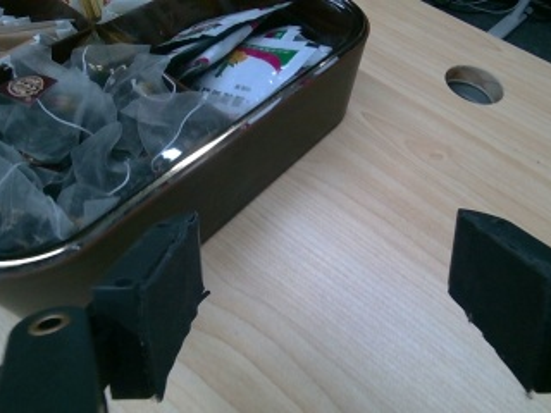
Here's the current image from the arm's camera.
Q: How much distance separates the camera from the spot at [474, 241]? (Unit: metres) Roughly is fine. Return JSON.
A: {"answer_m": 0.09}
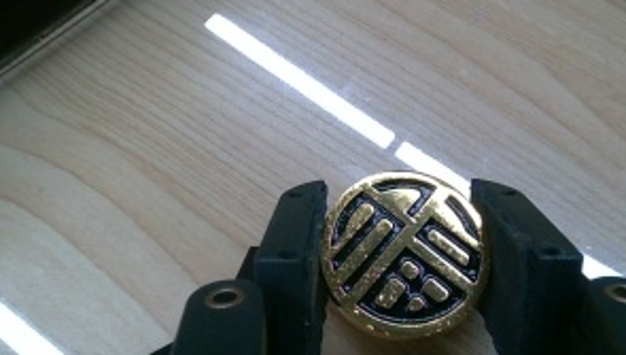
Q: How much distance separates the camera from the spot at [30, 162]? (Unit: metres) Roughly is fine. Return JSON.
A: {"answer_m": 0.14}
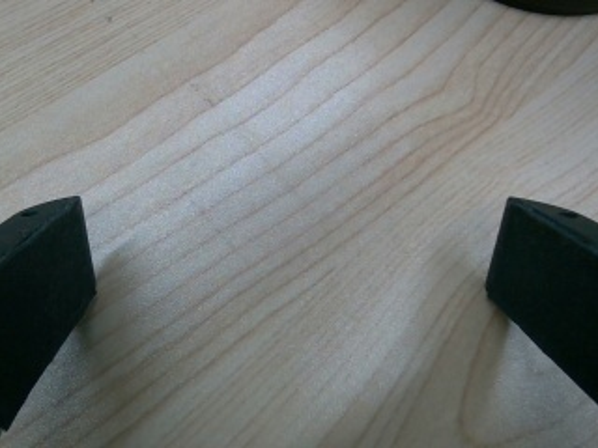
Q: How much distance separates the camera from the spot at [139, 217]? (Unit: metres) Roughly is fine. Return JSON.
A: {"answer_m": 0.10}
